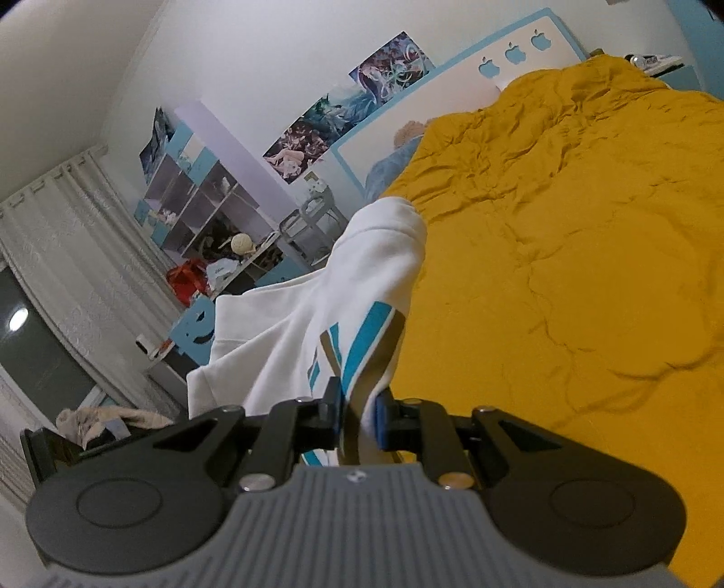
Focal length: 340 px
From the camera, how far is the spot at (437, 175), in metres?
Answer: It's about 1.269 m away.
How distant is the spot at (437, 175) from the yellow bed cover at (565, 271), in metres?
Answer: Approximately 0.935 m.
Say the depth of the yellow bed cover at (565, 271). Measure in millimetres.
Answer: 458 mm or so.
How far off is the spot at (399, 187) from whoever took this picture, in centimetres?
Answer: 135.7 cm from the camera.
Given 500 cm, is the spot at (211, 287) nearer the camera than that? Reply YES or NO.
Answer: YES
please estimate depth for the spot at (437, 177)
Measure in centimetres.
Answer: 125.9 cm, roughly.
